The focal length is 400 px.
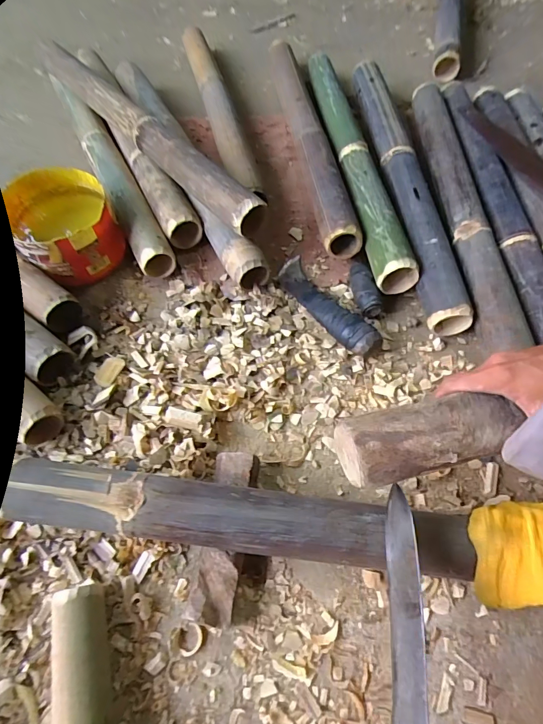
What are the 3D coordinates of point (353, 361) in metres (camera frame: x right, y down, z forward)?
(0.110, -0.001, 0.532)

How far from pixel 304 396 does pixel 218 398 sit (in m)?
0.112

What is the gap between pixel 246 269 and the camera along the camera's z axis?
54.1 centimetres

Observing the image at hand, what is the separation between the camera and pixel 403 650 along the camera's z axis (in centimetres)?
29.9

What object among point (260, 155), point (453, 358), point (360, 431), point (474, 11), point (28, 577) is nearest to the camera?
point (360, 431)

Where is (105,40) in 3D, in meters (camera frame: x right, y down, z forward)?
(-0.464, -0.899, 1.106)

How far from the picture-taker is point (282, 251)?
62.4 cm

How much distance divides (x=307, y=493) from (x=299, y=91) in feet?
2.423

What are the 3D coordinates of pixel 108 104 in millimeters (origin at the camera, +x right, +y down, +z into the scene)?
(-277, -437, 671)

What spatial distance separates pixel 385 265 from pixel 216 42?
92.8cm

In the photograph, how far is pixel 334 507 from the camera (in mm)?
381

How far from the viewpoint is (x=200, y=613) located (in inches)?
14.17

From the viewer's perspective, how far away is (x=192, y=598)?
14.58 inches

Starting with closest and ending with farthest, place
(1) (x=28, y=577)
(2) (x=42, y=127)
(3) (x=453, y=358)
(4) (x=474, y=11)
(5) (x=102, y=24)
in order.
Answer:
(1) (x=28, y=577) → (3) (x=453, y=358) → (2) (x=42, y=127) → (4) (x=474, y=11) → (5) (x=102, y=24)

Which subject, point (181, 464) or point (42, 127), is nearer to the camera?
point (181, 464)

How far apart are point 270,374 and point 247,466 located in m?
0.135

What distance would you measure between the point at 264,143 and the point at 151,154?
24.2 cm

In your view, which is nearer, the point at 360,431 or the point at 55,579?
the point at 360,431

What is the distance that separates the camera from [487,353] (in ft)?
1.609

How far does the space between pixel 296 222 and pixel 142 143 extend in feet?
0.893

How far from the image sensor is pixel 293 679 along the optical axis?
37.2 cm

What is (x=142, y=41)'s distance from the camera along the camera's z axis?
1108mm
